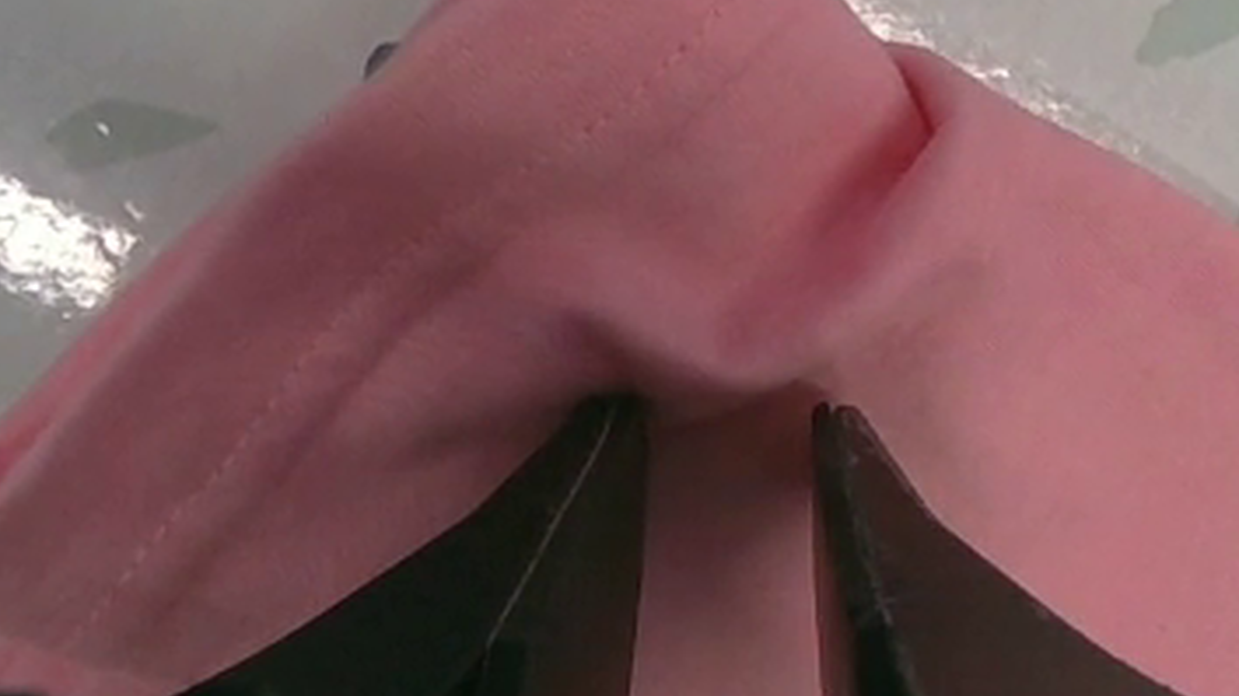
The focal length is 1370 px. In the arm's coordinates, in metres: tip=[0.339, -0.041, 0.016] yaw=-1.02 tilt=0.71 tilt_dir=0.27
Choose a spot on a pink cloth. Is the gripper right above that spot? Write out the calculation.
Pink cloth: pixel (642, 169)
Going straight down, the gripper lands at: (713, 414)
Gap right in the image ≈ -0.008 m
Gap up in the image ≈ 0.029 m
Image right, in the arm's axes = (cos(yaw), sin(yaw)) = (cos(-1.02), sin(-1.02)) = (0.523, -0.852)
Image up, in the arm's axes = (-sin(yaw), cos(yaw)) = (0.852, 0.523)
Move = gap right × image right + gap up × image up = -0.008 × (0.523, -0.852) + 0.029 × (0.852, 0.523) = (0.021, 0.022) m
Goal = tip + move = (0.339, -0.041) + (0.021, 0.022) = (0.360, -0.019) m
Length of the move = √(0.021² + 0.022²) = 0.030 m
Lined up (within 0.02 m)? 0.030 ≥ 0.02, so no
